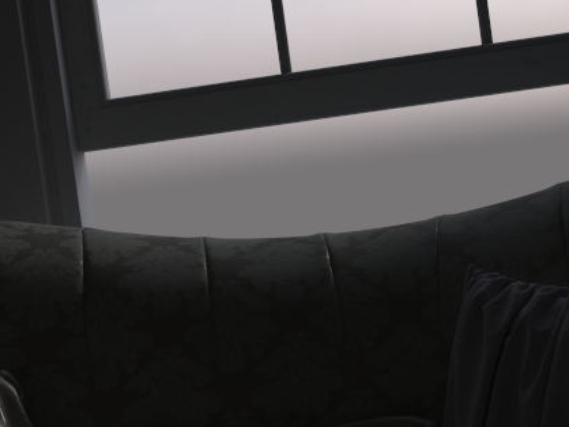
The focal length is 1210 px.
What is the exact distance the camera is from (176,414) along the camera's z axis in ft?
6.31

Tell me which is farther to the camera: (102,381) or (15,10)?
(15,10)

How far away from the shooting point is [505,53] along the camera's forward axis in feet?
8.18

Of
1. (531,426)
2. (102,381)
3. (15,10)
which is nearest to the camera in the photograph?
(531,426)

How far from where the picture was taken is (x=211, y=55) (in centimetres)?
259

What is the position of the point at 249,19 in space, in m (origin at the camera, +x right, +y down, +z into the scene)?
(-0.07, -0.41, 2.58)

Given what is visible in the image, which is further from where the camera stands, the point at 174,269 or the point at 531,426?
the point at 174,269

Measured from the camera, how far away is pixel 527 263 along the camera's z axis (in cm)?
192

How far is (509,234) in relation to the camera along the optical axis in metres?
1.97

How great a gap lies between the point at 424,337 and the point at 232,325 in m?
0.31

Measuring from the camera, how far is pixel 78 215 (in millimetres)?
2559

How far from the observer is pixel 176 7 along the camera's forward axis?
2597mm

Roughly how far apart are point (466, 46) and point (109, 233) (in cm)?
88

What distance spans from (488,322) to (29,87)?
4.03 ft

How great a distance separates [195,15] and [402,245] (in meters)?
0.84

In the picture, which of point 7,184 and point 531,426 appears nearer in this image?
point 531,426

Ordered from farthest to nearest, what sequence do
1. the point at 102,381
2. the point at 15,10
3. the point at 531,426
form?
the point at 15,10, the point at 102,381, the point at 531,426

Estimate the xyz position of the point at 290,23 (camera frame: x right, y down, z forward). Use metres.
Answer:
(0.01, -0.40, 2.57)

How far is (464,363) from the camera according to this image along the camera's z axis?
174 cm

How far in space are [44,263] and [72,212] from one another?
1.76ft

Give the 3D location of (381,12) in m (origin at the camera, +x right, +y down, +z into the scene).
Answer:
(0.21, -0.42, 2.55)

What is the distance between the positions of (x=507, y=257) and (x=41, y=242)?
79cm

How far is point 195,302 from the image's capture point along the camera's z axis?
6.50ft
